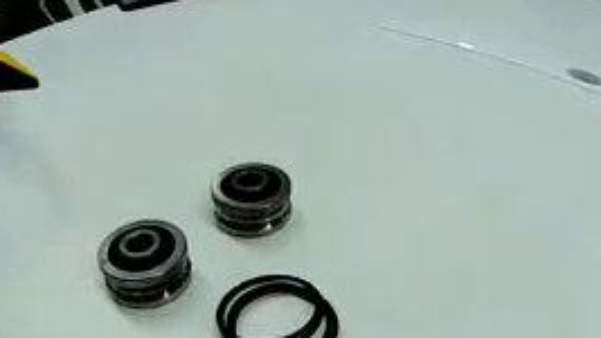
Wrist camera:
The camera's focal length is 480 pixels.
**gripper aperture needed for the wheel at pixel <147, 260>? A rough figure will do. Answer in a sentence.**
The true width of the wheel at pixel <147, 260> is 4 centimeters.

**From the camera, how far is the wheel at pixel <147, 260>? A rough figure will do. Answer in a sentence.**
From where the picture was taken, the wheel at pixel <147, 260> is about 20 centimeters away.

